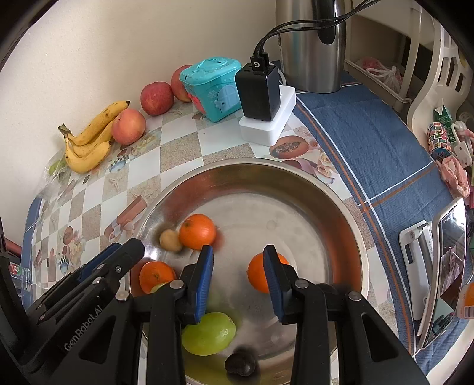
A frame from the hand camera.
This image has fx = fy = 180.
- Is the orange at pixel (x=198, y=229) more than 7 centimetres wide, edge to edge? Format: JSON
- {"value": false}
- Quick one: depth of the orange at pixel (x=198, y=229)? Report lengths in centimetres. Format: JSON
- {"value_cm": 17.1}
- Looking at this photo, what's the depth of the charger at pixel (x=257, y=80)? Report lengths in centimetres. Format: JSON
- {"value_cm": 15.5}
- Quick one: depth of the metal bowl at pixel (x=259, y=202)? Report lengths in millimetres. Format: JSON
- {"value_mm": 193}
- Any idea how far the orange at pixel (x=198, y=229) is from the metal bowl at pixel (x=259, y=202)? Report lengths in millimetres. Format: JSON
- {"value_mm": 70}
